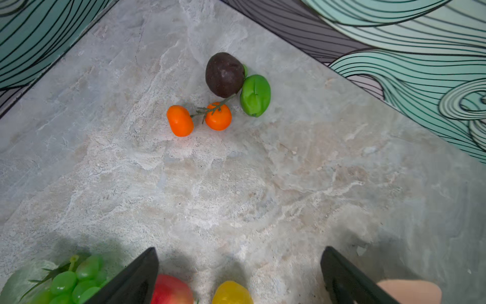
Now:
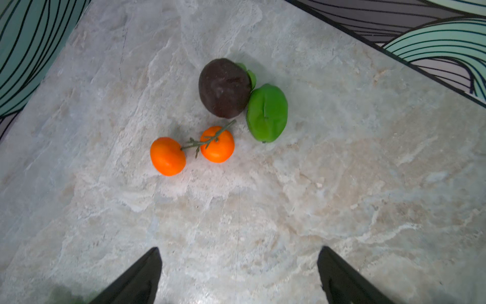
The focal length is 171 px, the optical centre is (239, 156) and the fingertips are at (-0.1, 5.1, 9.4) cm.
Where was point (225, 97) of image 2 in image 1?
[227, 77]
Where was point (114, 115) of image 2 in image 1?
[129, 91]
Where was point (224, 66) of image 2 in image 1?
[227, 56]
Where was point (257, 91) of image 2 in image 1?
[249, 78]
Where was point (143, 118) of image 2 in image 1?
[155, 95]
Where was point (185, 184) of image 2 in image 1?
[190, 148]
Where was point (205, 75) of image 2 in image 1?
[213, 60]
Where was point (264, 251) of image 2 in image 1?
[256, 202]
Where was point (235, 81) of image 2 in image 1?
[235, 66]
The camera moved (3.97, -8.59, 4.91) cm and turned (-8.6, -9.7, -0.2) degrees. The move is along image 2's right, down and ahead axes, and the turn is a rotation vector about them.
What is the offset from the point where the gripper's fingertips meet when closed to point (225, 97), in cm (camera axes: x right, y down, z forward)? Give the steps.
Match in image 1: (227, 77)
Lens distortion: small, but non-square pixels can throw off triangulation
Estimated depth ≈ 18.4 cm
Right of the camera ≈ -1.6 cm
Down from the camera ≈ -5.9 cm
From the fingertips = (right, down, depth) - fingertips = (-1.6, -5.9, 18.4) - (-0.1, 5.1, 9.4) = (-1.5, -11.0, 9.0) cm
Would the fingertips close on that exact spot? no
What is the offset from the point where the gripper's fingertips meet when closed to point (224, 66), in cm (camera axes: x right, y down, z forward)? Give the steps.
Match in image 1: (227, 56)
Lens distortion: small, but non-square pixels can throw off triangulation
Estimated depth ≈ 18.0 cm
Right of the camera ≈ -1.6 cm
Down from the camera ≈ -8.9 cm
From the fingertips = (right, down, depth) - fingertips = (-1.6, -8.9, 18.0) - (-0.1, 5.1, 9.4) = (-1.5, -14.0, 8.6) cm
Would the fingertips close on that exact spot? no
